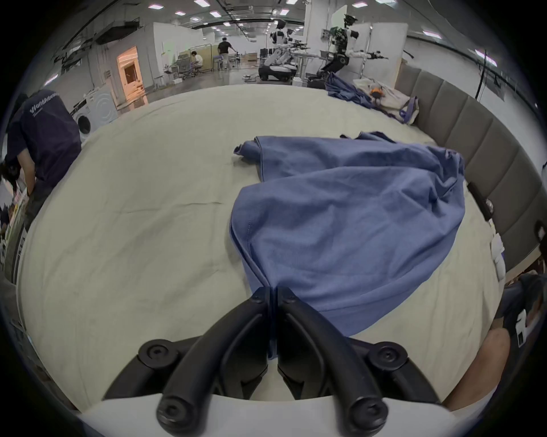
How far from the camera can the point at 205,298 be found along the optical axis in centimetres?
12.2

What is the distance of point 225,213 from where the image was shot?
0.563 ft

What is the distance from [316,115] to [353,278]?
0.40 metres

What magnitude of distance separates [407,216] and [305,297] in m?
0.18

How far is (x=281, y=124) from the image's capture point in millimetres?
307

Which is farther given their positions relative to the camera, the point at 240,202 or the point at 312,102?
the point at 312,102

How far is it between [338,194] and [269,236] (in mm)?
98

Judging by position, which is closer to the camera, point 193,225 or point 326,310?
point 326,310

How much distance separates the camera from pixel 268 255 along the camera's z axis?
5.50 inches

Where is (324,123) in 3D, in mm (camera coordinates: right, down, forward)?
(122, -231, 333)

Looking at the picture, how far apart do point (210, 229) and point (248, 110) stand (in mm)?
357

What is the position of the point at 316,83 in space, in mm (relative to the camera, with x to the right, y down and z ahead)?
(593, -1872, 1668)

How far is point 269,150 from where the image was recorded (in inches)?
8.31

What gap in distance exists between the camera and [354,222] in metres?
0.17

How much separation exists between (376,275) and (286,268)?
95mm

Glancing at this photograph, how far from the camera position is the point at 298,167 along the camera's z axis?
0.678 feet

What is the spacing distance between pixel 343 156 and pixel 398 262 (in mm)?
157

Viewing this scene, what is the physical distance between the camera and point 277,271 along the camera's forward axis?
0.434 feet

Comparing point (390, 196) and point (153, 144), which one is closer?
point (390, 196)

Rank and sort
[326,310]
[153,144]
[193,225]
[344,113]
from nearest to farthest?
[326,310], [193,225], [153,144], [344,113]

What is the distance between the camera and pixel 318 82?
1.64 meters

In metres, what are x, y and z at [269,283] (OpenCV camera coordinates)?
(-0.003, 0.052, 0.125)

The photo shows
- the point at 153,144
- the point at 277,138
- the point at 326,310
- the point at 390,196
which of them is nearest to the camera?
the point at 326,310
